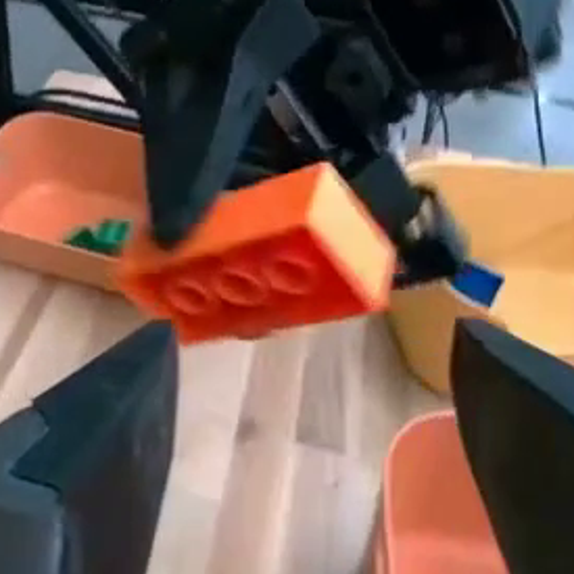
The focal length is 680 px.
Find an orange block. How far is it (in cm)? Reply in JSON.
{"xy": [282, 264], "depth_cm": 14.8}
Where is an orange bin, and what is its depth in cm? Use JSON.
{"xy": [51, 180], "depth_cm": 67.6}
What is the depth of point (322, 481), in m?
0.478
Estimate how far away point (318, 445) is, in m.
0.500
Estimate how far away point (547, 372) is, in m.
0.082
